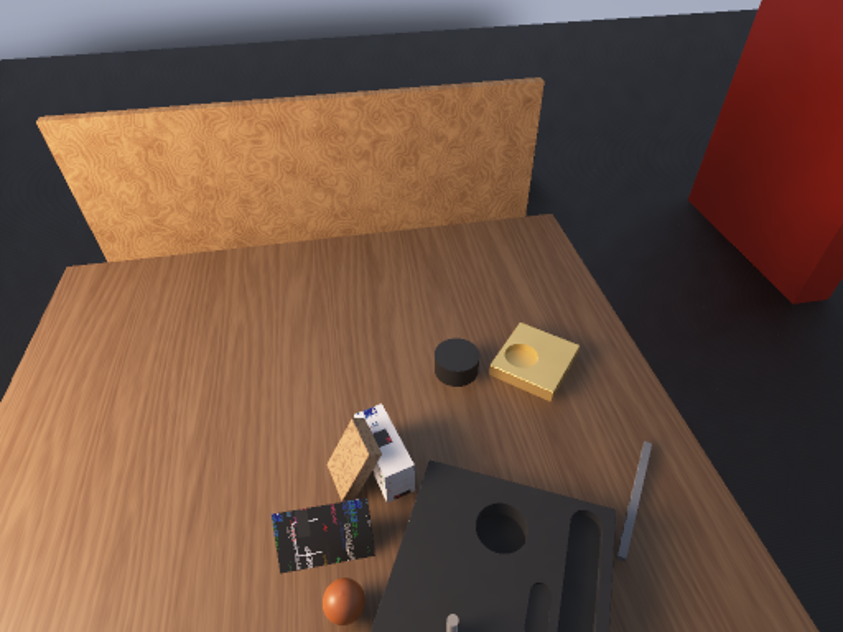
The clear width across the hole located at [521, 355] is 4.4 cm.
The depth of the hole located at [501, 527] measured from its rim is 2.5 cm.
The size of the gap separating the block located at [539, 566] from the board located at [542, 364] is 14.6 cm.
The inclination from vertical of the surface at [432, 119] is 0°.
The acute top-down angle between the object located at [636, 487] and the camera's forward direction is 27°.
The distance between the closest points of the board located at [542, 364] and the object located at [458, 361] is 1.4 cm.
